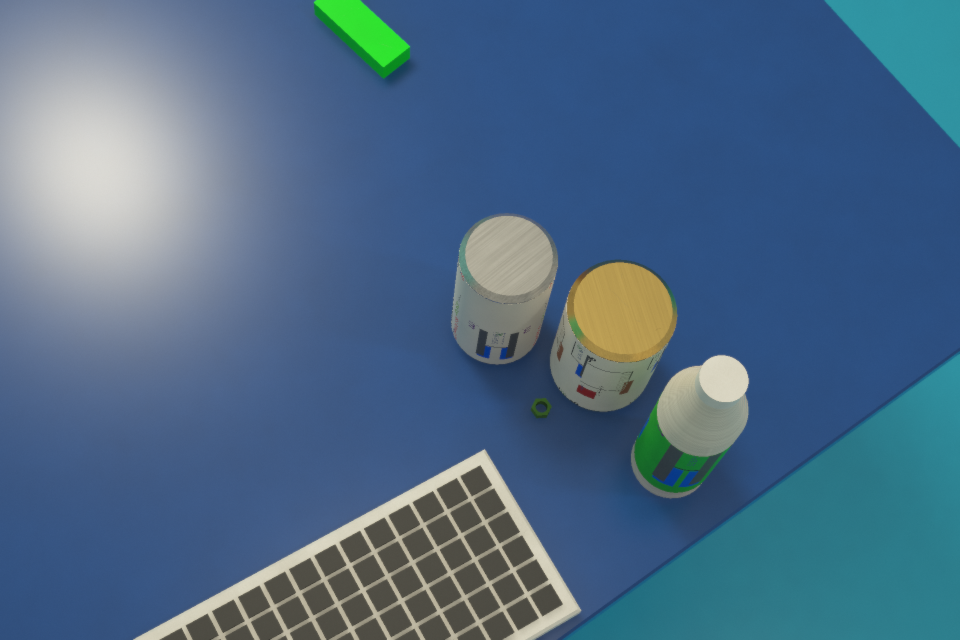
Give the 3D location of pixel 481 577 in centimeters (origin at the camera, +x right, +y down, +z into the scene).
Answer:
(0.1, 17.4, 93.4)

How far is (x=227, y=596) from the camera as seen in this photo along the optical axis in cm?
92.2

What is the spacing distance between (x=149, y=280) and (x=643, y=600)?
2.832 ft

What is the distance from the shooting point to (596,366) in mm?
922

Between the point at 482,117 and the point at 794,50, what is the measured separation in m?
0.266

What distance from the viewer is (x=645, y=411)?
1.005 m

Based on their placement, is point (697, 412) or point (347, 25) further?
point (347, 25)

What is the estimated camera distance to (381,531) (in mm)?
942

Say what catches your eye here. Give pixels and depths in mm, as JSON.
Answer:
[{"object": "bottle", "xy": [691, 427], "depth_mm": 862}, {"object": "can", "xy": [502, 287], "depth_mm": 902}]

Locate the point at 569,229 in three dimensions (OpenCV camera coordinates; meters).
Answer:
(0.068, -0.069, 1.057)

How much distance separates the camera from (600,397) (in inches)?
38.21

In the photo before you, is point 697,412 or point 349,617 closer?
point 697,412

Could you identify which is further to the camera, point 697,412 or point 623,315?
point 623,315

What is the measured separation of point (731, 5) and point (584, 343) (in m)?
0.391

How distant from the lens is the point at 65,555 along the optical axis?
939 millimetres

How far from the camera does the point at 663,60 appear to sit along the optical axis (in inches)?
44.13

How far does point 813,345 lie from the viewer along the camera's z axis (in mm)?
1033

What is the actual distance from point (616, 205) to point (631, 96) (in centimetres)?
9.9
